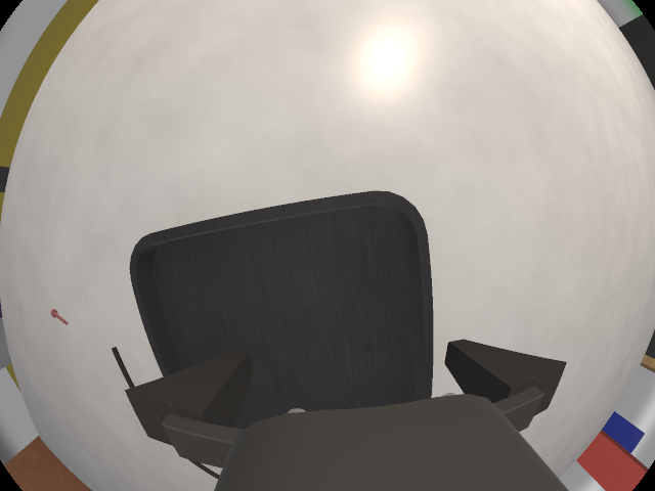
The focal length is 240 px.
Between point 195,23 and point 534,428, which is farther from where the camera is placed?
point 534,428

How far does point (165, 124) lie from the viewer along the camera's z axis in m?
0.099

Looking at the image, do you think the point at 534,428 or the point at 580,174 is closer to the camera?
the point at 580,174

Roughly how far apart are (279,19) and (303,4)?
0.063 feet

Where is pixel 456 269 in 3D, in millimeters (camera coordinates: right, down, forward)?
(64, 12, 108)

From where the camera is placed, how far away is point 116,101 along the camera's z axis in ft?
0.313

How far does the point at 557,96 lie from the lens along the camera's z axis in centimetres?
9.9

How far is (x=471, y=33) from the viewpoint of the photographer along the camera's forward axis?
95 mm

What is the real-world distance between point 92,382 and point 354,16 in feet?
1.071

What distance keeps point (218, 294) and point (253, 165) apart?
61mm

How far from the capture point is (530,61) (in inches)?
3.79

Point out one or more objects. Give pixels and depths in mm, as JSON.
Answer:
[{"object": "tray", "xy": [297, 301], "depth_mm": 105}]

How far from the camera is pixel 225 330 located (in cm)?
10.6

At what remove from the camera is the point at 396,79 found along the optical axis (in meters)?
0.099

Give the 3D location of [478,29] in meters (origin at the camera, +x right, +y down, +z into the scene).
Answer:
(0.102, -0.146, 0.095)

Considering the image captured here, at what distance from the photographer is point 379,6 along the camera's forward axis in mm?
94

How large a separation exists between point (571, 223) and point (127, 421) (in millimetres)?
376
